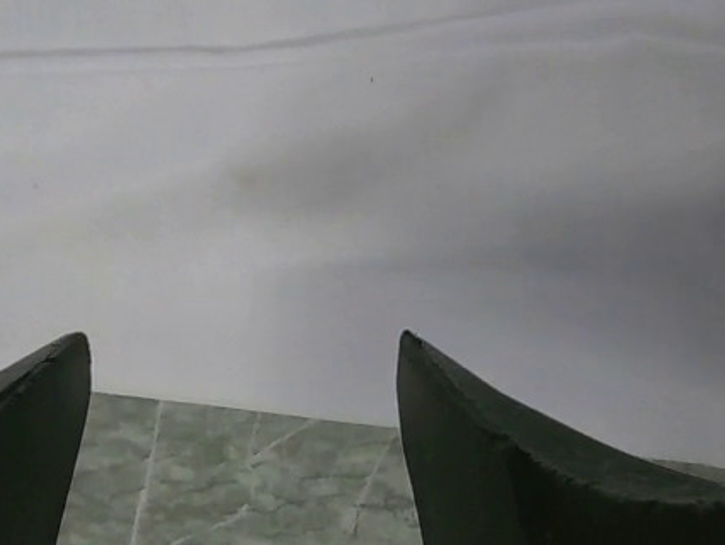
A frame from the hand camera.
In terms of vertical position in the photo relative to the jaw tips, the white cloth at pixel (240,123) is further up.
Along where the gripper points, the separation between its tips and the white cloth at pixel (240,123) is 7.6 cm.
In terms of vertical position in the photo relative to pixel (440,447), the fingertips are further up.
